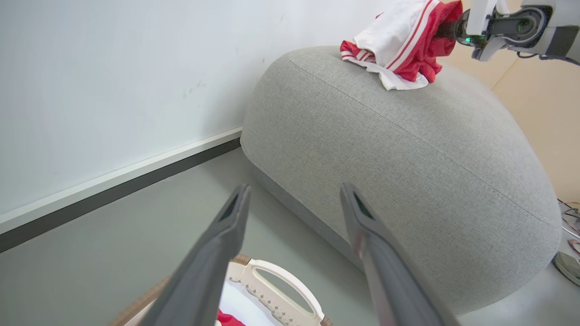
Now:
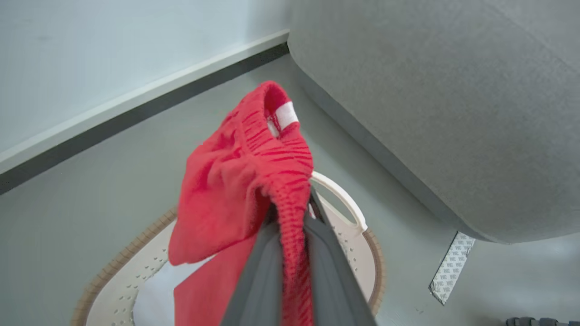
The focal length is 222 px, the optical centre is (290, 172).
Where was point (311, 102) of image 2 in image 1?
[262, 190]
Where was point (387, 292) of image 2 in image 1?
out of view
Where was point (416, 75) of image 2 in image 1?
[350, 173]
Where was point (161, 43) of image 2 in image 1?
[113, 140]
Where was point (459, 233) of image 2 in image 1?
hidden
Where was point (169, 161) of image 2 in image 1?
[103, 263]
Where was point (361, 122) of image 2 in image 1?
[310, 210]
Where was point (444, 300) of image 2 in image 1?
out of view
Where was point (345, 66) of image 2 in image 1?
[291, 163]
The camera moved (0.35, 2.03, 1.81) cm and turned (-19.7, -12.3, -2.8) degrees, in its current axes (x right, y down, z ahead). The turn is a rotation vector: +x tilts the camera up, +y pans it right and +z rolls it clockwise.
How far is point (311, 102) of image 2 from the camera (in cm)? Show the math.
Same point in image 1: (262, 190)
Lens distortion: small
Corrected for the turn = (262, 190) rotated by (19.7, 12.3, 2.8) degrees = (311, 112)
Parallax in y = 112 - 102 = 10 px
Pixels from centre = 112 - 172 = -60 px
Depth = (focal length * move down - pixels from centre * move ahead) / parallax = (222 * 2.03 - (-60) * 1.81) / 10 = (450.66 - (-108.6)) / 10 = 559.26 / 10 = 55.9 cm
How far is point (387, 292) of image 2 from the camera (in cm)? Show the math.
Same point in image 1: out of view, so can't triangulate
Estimated depth ~ 39.0 cm
